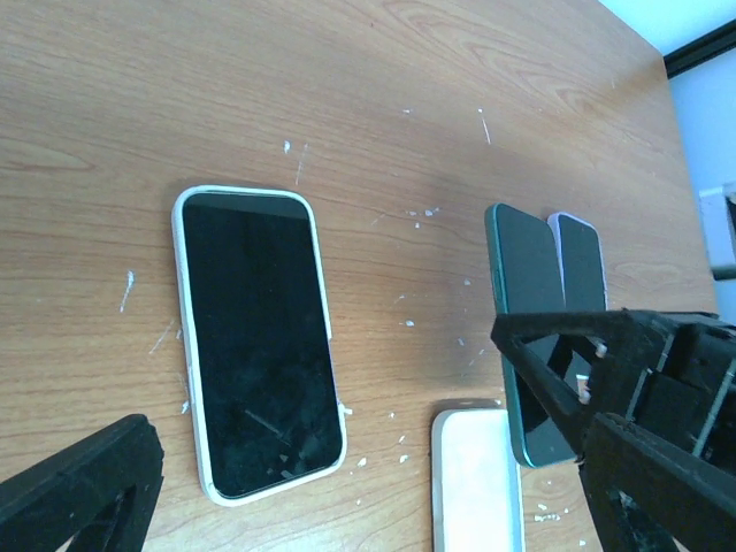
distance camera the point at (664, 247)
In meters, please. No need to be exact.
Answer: 0.57 m.
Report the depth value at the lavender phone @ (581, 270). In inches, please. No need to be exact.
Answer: Roughly 16 in from the viewpoint.
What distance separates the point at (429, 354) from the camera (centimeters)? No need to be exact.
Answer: The camera is 30 cm from the point at (429, 354).
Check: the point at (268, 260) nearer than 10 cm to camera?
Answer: No
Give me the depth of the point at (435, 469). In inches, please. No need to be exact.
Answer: Depth: 11 in.
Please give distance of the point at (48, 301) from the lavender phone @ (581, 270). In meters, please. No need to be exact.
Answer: About 0.41 m.
